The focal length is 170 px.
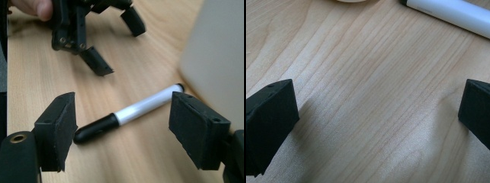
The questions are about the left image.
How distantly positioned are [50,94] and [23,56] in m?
0.083

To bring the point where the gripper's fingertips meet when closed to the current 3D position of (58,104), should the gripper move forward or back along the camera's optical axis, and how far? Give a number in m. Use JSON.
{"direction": "back", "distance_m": 0.031}

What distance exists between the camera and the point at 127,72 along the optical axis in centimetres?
21.9

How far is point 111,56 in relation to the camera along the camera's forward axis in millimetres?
233

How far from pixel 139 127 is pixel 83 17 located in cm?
13.4

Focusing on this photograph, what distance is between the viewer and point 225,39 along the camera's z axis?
0.137 m

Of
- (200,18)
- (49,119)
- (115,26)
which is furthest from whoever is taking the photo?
(115,26)

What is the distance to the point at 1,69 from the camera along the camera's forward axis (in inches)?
40.12

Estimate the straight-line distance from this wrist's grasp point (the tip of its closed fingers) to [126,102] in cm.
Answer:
8.0

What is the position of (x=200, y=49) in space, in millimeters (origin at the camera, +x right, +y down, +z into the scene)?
(74, -40, 164)

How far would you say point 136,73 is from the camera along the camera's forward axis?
0.218 m

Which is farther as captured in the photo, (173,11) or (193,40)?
(173,11)

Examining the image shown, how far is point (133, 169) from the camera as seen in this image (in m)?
0.151

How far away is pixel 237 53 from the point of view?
0.438 feet

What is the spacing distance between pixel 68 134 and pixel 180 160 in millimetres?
121

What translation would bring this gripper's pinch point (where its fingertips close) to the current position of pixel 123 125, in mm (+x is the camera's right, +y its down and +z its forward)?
(2, 29, 63)

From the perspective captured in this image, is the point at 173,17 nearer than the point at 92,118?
No

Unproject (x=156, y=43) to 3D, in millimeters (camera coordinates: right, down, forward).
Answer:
(52, -72, 255)

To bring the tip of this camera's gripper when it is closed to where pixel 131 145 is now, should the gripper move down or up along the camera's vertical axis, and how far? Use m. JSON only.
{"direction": "down", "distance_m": 0.046}

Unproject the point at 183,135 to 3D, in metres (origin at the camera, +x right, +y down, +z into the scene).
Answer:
(0.032, 0.023, 0.091)

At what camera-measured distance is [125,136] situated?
0.169 meters

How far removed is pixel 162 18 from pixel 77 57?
0.551 ft

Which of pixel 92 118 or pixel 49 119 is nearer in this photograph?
pixel 49 119

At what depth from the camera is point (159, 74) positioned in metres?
0.220

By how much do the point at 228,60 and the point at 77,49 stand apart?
0.460 feet

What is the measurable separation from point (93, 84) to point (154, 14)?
0.185m

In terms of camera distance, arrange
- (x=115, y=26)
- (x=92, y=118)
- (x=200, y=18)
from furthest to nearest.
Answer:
(x=115, y=26) → (x=92, y=118) → (x=200, y=18)
